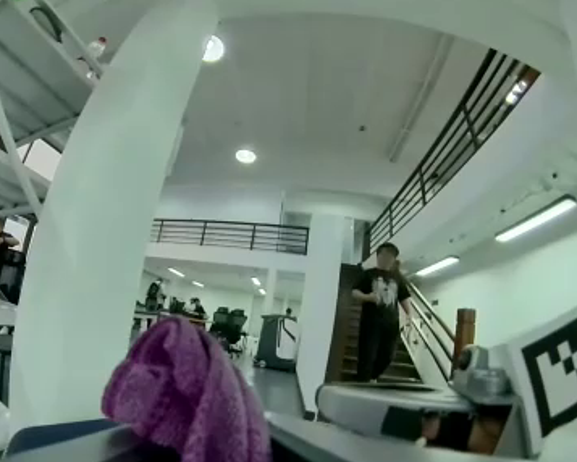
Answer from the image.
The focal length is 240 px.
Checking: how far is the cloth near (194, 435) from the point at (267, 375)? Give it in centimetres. 383
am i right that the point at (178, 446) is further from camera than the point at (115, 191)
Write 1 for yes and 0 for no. 0
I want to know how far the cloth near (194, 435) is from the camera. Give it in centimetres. 5
